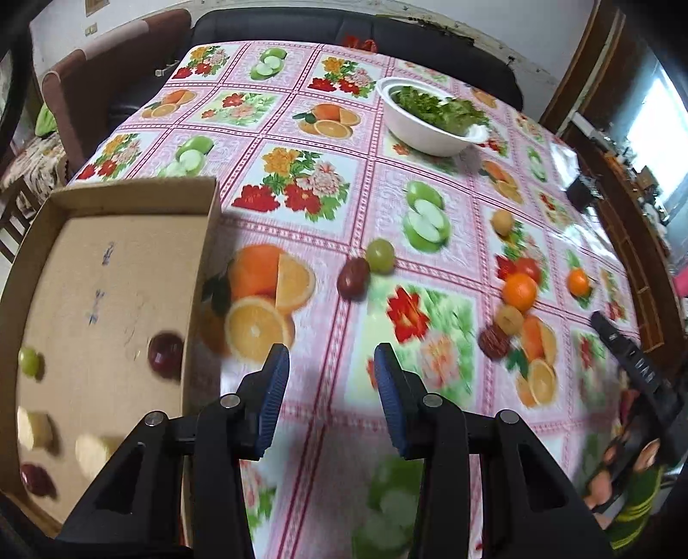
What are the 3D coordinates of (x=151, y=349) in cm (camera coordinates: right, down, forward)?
(-10.0, 3.8, 12.1)

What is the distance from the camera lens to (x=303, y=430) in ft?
0.46

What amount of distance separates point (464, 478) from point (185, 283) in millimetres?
186

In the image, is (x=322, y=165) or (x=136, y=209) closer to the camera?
(x=136, y=209)

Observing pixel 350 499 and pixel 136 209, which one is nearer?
pixel 350 499

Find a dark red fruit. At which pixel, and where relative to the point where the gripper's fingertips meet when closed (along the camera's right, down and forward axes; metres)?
(164, 349), offset (-0.091, 0.002, -0.009)

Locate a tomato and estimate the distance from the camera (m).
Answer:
[525,267], 0.195 m

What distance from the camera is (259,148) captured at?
24.3cm

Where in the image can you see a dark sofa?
(344,26)

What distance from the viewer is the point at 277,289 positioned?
0.18 m

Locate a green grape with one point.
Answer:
[379,255]

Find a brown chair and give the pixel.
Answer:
(86, 81)

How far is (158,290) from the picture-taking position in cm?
15.8

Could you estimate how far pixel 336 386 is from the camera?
155 mm

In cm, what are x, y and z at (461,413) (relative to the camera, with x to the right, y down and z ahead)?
(4.1, 4.2, 7.0)

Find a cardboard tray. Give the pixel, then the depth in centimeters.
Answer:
(128, 198), 16.8 centimeters

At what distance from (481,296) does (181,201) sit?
10.20 inches

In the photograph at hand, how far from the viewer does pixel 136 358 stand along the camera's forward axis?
133mm

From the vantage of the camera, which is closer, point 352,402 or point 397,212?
point 352,402

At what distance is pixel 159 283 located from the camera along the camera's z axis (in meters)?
0.16

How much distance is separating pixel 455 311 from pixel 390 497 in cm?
14.4

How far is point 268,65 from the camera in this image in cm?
30.4

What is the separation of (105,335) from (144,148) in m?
0.23
